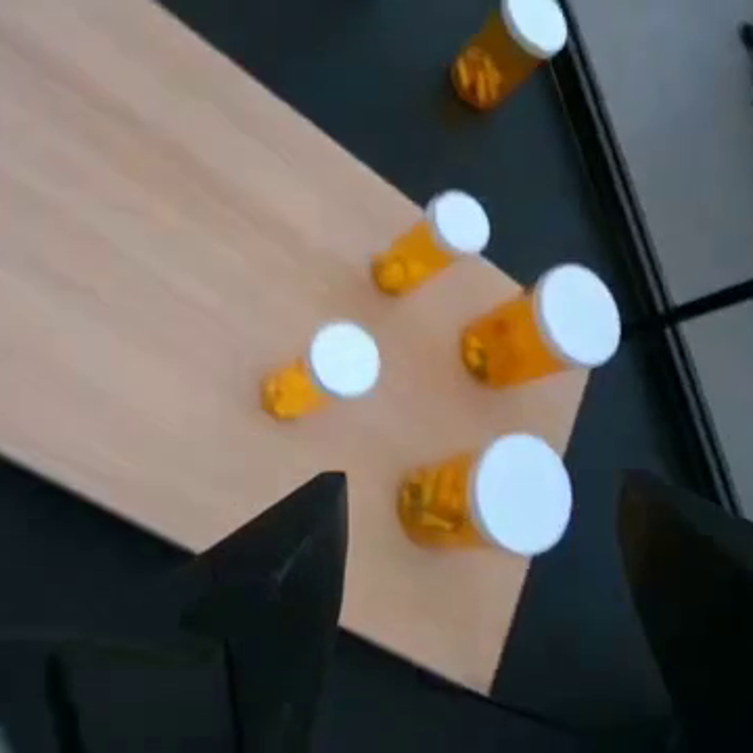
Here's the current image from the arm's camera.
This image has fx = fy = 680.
the newly placed bottle seen at (488, 498) est. width: 3.5 centimetres.
the newly placed bottle seen at (488, 498) camera depth: 24.4 centimetres.
